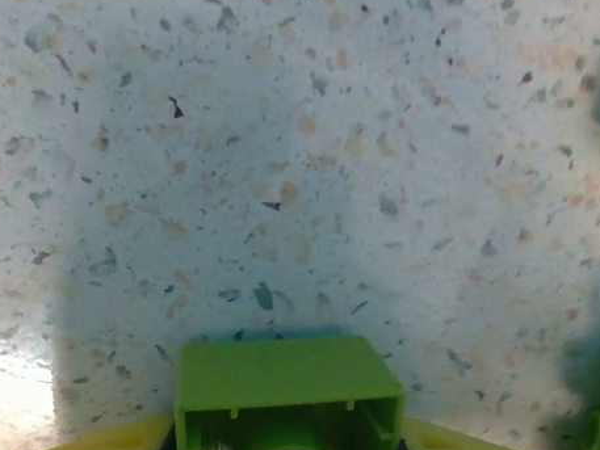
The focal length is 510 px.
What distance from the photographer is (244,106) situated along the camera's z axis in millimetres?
81

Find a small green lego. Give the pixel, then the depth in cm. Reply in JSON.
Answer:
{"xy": [286, 392], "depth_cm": 7.1}

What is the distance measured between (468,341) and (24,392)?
0.081 meters

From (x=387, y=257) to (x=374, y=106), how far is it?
2.6 centimetres

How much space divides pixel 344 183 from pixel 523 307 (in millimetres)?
43

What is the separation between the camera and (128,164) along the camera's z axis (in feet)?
0.261

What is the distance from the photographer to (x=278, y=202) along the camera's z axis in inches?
3.36

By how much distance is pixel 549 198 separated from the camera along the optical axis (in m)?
0.095

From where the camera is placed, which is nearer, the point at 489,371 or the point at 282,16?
the point at 282,16

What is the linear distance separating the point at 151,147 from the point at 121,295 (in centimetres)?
2.5

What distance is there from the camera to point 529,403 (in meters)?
0.103

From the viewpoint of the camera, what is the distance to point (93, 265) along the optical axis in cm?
8.1

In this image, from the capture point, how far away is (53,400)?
85mm

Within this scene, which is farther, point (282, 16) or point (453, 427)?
point (453, 427)

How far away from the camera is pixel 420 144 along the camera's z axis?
8.8cm

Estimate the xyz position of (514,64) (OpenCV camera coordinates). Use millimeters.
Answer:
(36, -27, 88)

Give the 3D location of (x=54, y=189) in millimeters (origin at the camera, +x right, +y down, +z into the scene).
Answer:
(-38, -6, 78)
